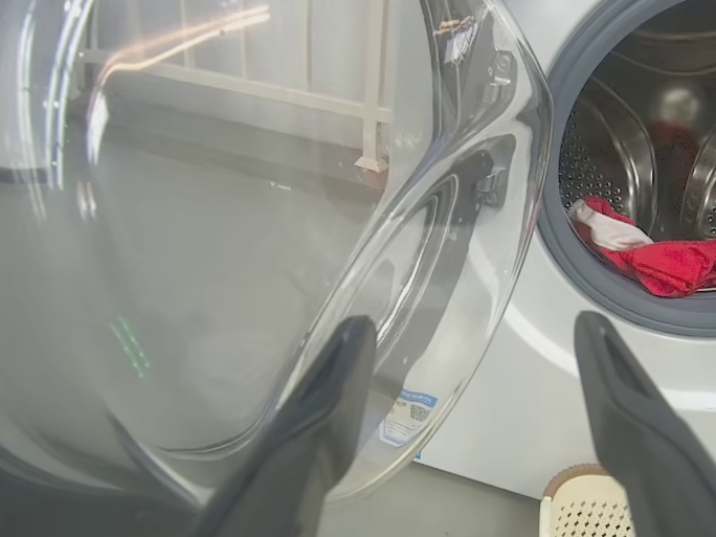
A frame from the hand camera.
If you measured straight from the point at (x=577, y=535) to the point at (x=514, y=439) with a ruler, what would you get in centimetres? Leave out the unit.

13.2

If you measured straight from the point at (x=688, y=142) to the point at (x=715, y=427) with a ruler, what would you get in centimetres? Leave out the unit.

43.4

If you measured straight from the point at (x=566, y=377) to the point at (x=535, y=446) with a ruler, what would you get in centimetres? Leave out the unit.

11.6

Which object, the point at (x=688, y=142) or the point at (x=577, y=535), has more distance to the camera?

point at (x=688, y=142)

